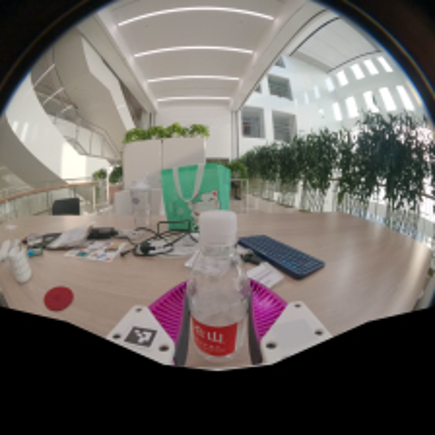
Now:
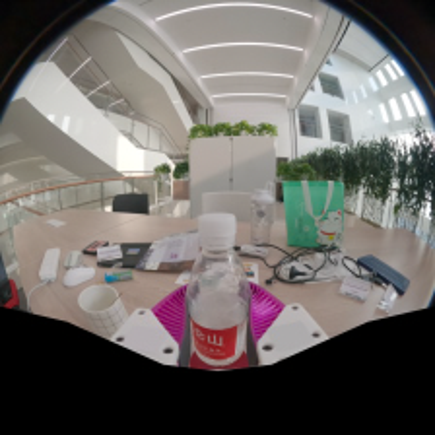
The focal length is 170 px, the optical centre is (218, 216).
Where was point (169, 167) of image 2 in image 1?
[106, 173]
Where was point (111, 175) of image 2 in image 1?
[57, 183]
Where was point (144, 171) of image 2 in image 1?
[86, 178]
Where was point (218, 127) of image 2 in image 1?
[152, 130]
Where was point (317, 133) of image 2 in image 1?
[260, 133]
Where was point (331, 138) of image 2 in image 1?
[274, 138]
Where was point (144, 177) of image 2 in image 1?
[86, 184]
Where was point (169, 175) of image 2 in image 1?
[106, 180]
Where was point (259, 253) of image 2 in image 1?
[133, 235]
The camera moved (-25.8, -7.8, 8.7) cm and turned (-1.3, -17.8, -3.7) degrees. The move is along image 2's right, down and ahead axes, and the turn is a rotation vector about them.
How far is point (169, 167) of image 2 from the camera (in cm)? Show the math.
Same point in image 1: (106, 173)
Lens distortion: too large to triangulate
Depth ~ 315.9 cm
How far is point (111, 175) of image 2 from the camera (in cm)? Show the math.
Same point in image 1: (57, 183)
Lens distortion: too large to triangulate
Depth ~ 351.6 cm
